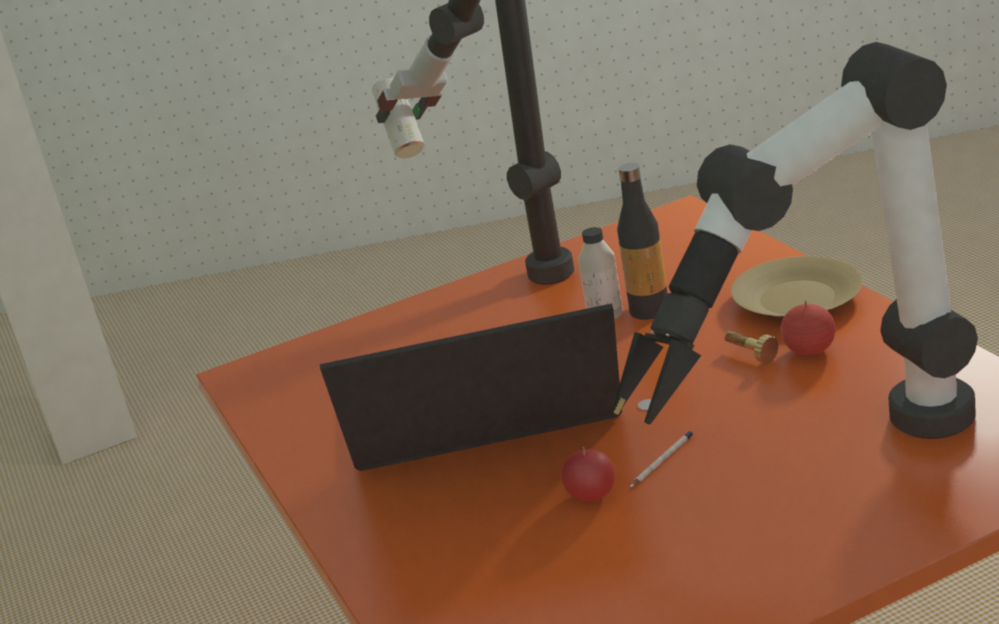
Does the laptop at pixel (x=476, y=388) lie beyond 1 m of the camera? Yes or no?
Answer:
Yes.
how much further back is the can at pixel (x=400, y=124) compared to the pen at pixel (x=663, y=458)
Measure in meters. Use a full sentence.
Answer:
Subtracting the depth of the pen at pixel (x=663, y=458) from that of the can at pixel (x=400, y=124) gives 0.62 m.
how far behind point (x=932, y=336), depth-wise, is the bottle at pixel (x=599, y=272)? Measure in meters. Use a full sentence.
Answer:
Relative to the camera, the bottle at pixel (x=599, y=272) is deeper than point (x=932, y=336) by 0.44 m.
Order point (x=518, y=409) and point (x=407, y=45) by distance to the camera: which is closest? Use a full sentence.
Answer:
Of point (x=518, y=409) and point (x=407, y=45), the shallower in depth is point (x=518, y=409).
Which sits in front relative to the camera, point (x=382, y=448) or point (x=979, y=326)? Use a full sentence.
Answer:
From the camera's viewpoint, the closer of point (x=382, y=448) and point (x=979, y=326) is point (x=382, y=448).
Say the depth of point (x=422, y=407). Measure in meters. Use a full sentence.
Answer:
The estimated depth of point (x=422, y=407) from the camera is 1.86 m.
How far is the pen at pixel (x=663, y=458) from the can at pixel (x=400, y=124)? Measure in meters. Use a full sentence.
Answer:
The distance from the pen at pixel (x=663, y=458) to the can at pixel (x=400, y=124) is 0.87 m.
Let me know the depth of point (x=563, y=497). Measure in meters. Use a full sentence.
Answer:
The camera is separated from point (x=563, y=497) by 1.80 m.
